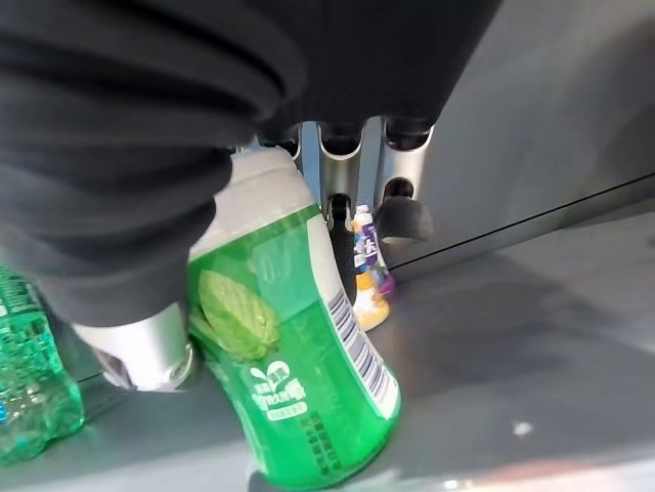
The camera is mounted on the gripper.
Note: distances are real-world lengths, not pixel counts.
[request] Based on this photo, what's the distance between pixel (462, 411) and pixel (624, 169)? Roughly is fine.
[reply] 0.32 metres.
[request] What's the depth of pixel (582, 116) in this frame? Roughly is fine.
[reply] 0.28 metres.
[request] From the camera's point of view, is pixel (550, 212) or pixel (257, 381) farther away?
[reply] Pixel (550, 212).
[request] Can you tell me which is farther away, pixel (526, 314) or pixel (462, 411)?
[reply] Pixel (526, 314).
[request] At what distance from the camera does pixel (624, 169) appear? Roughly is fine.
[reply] 0.28 metres.
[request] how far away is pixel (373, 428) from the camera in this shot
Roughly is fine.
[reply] 0.10 metres.
